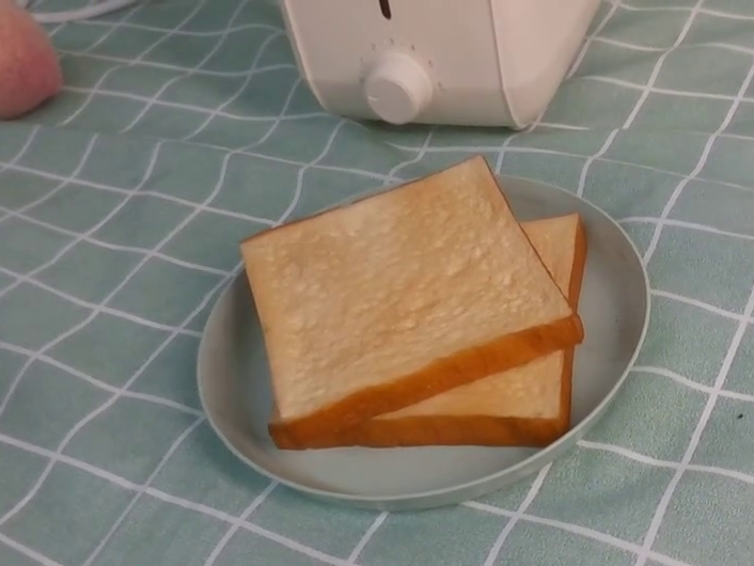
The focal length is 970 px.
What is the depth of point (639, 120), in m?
0.493
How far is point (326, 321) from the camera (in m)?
0.378
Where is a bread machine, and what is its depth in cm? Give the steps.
Position in the image: (454, 62)
Edges: (298, 64), (570, 64)
Apparent size = 570 - 298 = 272 px
Real size ≈ 13.8 cm
Depth = focal length · real size / apparent size = 970 · 13.8 / 272 = 49.2 cm
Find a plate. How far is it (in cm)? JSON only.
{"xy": [378, 478], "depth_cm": 36.5}
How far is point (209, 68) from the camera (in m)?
0.598
